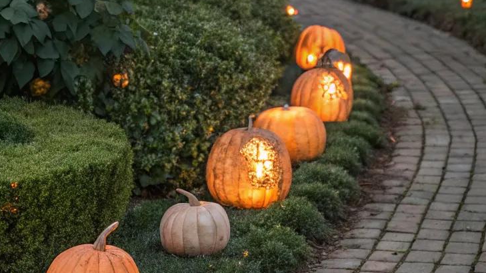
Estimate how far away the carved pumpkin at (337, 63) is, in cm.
821.9
